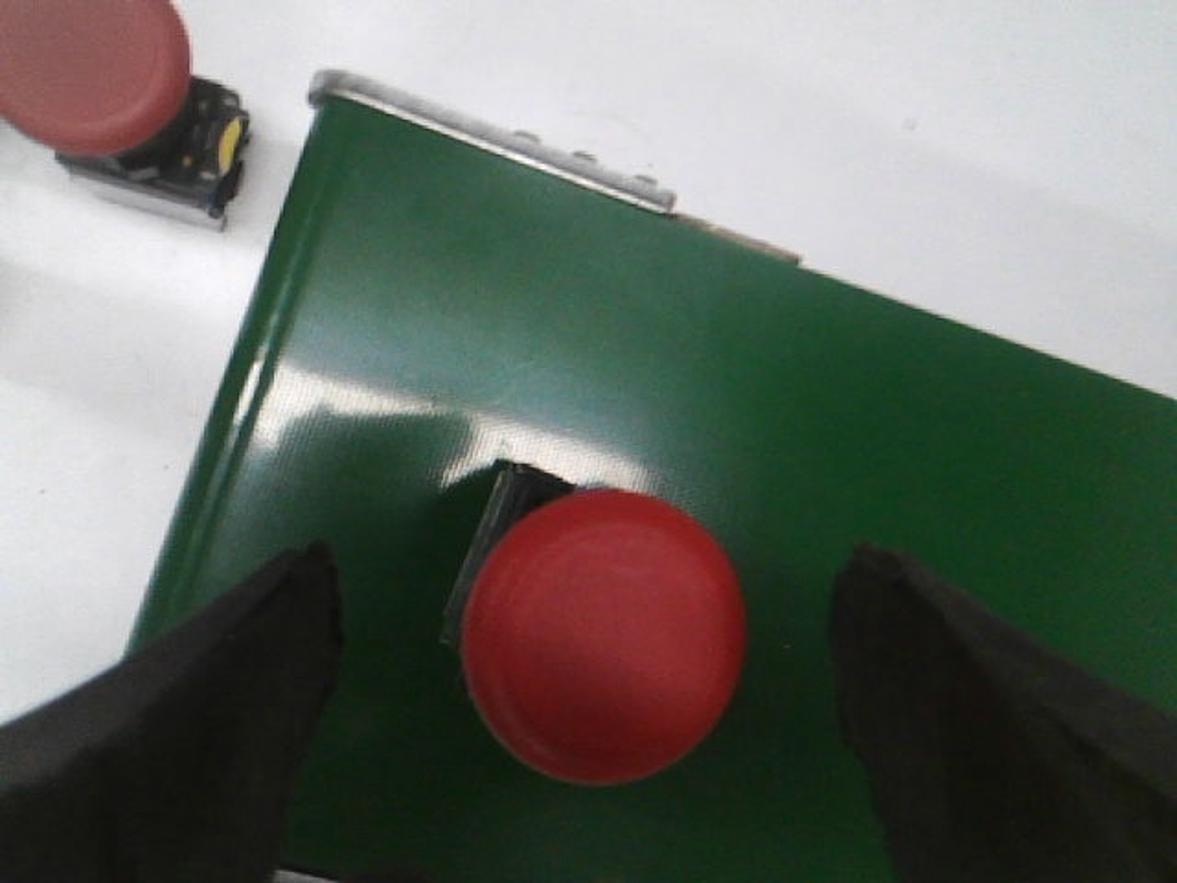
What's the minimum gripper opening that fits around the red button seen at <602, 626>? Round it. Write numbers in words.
four centimetres
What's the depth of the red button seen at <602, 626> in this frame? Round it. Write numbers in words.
thirteen centimetres
